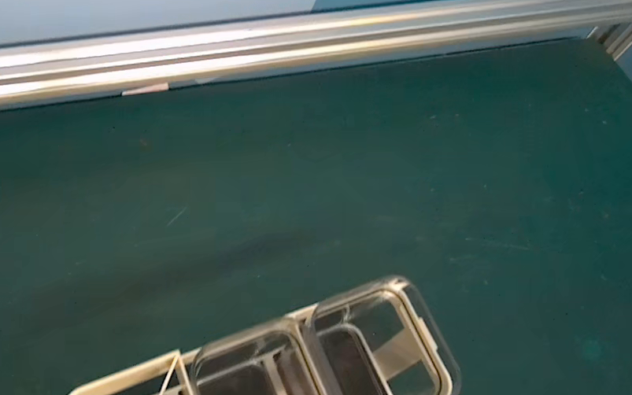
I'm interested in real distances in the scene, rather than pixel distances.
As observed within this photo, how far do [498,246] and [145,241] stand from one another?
31.7 cm

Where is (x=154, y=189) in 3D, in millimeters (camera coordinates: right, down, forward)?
(-145, -6, 446)

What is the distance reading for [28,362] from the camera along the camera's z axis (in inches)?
13.96

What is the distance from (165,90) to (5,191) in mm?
174

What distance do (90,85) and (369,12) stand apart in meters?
0.261

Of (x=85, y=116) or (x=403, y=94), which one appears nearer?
(x=85, y=116)

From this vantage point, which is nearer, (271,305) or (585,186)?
(271,305)

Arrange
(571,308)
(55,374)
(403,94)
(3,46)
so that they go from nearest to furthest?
(55,374), (3,46), (571,308), (403,94)

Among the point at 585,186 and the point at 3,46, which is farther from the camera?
the point at 585,186

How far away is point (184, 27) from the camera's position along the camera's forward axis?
46.7 cm

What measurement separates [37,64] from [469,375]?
41.3cm

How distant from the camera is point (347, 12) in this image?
0.497 meters

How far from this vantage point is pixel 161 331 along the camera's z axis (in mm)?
395

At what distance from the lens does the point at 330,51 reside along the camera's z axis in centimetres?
49.2

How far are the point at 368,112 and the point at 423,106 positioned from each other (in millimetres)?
62

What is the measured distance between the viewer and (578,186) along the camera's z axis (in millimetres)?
586

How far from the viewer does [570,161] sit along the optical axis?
23.54 inches

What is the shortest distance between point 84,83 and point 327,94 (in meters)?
0.247

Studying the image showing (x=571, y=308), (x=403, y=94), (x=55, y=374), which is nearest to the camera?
(x=55, y=374)

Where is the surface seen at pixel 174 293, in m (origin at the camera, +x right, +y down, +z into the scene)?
(-0.117, 0.073, 0.411)

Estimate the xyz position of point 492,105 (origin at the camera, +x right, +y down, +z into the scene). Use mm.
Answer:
(174, -90, 606)

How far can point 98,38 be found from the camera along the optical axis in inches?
15.84

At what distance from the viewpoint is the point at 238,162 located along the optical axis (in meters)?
0.484
